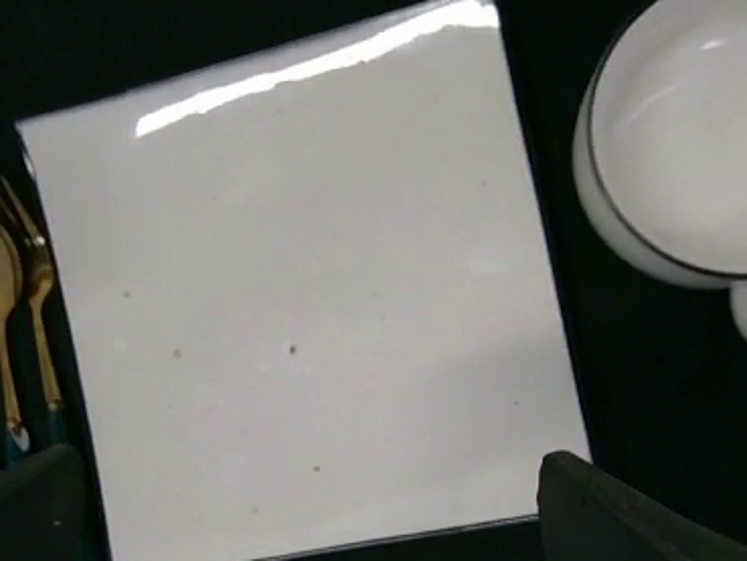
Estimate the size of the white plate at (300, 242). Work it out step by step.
Real size ≈ 21.3 cm
Edges: (256, 55), (358, 541)
Size in pixels = √((358 − 256)² + (541 − 55)²) = 497 px
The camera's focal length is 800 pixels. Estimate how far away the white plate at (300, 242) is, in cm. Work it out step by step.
Distance = focal length × real size ÷ size in pixels = 800 × 21.3 ÷ 497 = 34.3 cm
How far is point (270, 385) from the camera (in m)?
0.346
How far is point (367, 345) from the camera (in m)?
0.337
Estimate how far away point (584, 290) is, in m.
0.324
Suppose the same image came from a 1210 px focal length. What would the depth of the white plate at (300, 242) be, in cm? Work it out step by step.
Distance = focal length × real size ÷ size in pixels = 1210 × 21.3 ÷ 497 = 51.9 cm
